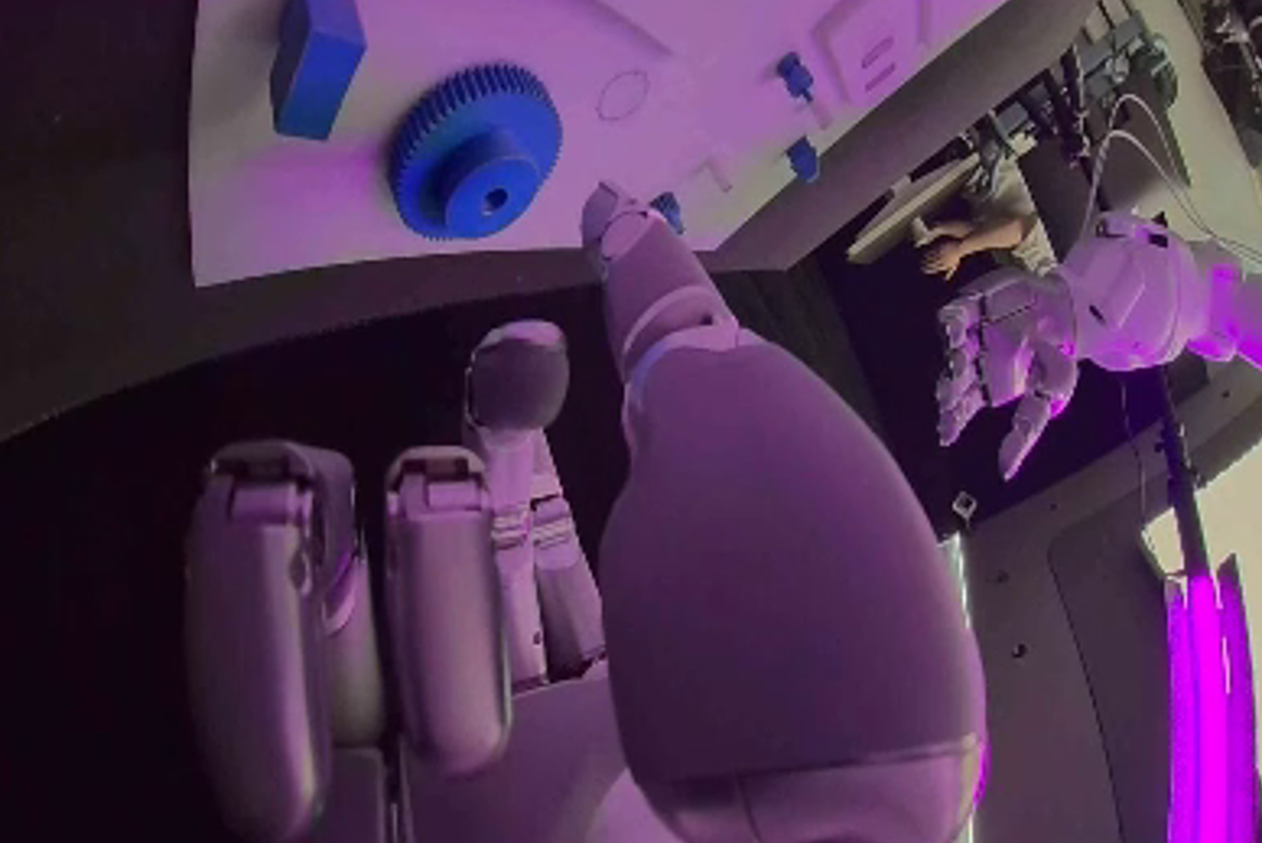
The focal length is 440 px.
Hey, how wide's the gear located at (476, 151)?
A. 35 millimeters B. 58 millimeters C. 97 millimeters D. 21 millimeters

B.

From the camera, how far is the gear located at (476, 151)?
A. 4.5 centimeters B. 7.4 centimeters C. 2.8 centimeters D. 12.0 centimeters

D.

